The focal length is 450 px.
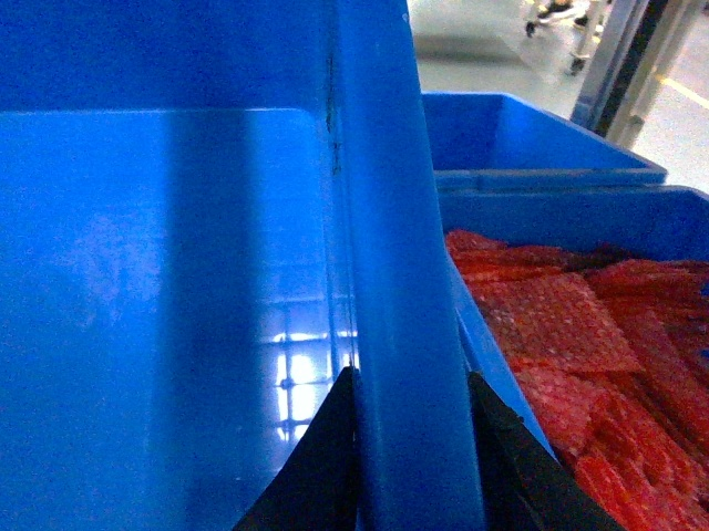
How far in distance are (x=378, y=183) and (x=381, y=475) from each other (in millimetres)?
49

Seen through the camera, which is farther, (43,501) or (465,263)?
(465,263)

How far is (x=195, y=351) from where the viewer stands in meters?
0.22

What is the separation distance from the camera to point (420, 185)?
0.08 metres

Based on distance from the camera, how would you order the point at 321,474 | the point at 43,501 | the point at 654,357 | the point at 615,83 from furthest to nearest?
1. the point at 615,83
2. the point at 654,357
3. the point at 43,501
4. the point at 321,474

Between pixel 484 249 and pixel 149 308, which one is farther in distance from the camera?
pixel 484 249

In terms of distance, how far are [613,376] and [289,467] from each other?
0.36m

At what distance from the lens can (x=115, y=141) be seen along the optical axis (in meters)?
0.26

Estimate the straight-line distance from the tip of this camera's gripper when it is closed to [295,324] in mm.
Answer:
136

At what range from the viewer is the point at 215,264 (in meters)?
0.23

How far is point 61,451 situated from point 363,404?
0.19m

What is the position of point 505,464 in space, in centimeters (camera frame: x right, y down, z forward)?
(2.3, 3.0, 7.0)

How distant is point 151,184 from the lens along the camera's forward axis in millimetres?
245

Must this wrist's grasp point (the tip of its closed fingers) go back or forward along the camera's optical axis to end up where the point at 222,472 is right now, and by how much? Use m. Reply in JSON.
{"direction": "forward", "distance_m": 0.096}

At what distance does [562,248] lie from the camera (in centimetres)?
51.2

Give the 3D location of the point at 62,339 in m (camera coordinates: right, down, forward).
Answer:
(-0.145, 0.031, 0.214)

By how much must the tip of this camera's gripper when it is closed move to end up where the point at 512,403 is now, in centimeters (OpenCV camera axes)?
(6.8, 4.4, 12.7)

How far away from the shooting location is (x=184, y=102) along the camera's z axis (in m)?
0.27

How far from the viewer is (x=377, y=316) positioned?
0.240 ft

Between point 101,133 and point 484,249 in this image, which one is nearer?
point 101,133

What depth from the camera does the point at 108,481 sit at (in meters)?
0.19

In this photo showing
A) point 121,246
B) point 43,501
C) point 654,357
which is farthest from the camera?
point 654,357

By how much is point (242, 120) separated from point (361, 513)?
243mm

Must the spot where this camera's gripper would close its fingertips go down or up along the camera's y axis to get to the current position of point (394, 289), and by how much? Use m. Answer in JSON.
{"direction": "up", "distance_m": 0.020}

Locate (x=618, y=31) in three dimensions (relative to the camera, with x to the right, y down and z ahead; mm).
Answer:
(390, -371, 671)

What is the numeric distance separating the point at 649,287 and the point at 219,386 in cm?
44.7

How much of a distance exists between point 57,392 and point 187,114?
6.56 inches
